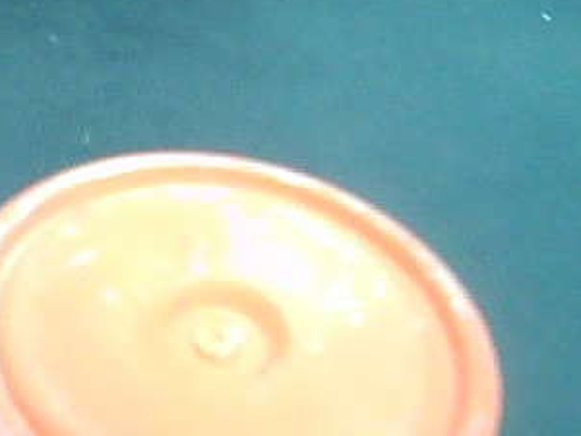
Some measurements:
Which sits further from the lens, point (535, 417) or point (152, 272)?
point (535, 417)
If I drew a straight line from point (214, 219) to point (535, 417), how long would it be?
0.441 m
How far does the camera sit from point (349, 345)?
0.087 m
From the viewpoint of this shot, is point (370, 82) under 1.1 m away?
yep
Estimate how far point (152, 272) lies from point (370, 82) in the physical scene.
0.628 m
camera to point (477, 398) distance pls
0.085 m
Estimate the camera's range to point (442, 343).
0.090 m
Camera distance of point (214, 219)?
0.096 m
